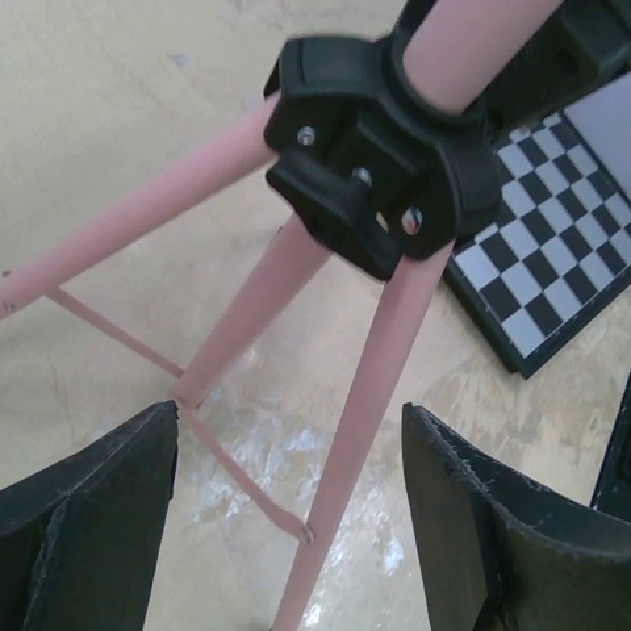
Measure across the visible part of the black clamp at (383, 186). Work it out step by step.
Real span ≈ 5.4 cm
Endpoints: (376, 41), (388, 278)
Span in the image = √((388 − 376)² + (278 − 41)²) = 237 px
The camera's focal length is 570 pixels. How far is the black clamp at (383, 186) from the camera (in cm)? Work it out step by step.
Depth = focal length × real span / span in the image = 570 × 5.4 / 237 = 13.0 cm
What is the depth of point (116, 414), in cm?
35.7
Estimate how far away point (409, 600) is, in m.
0.390
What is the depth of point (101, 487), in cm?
9.3
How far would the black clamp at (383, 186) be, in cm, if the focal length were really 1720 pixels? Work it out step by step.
Depth = focal length × real span / span in the image = 1720 × 5.4 / 237 = 39.2 cm
